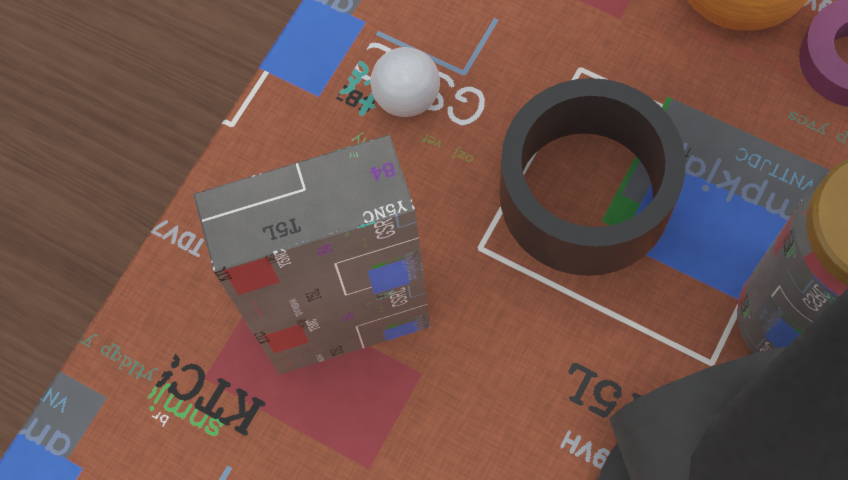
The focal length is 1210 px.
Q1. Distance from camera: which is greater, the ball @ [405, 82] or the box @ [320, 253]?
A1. the ball

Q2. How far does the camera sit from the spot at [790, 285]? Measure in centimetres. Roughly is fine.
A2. 55 cm

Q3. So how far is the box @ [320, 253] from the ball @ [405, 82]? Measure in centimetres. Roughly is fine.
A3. 19 cm

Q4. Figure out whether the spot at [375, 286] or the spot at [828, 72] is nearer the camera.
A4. the spot at [375, 286]

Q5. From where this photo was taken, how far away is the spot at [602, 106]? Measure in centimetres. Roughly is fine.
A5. 66 cm

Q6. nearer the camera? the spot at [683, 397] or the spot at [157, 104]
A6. the spot at [683, 397]

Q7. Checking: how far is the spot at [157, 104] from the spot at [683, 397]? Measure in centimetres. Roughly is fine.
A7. 139 cm

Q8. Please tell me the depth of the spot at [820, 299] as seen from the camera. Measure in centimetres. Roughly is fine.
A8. 54 cm

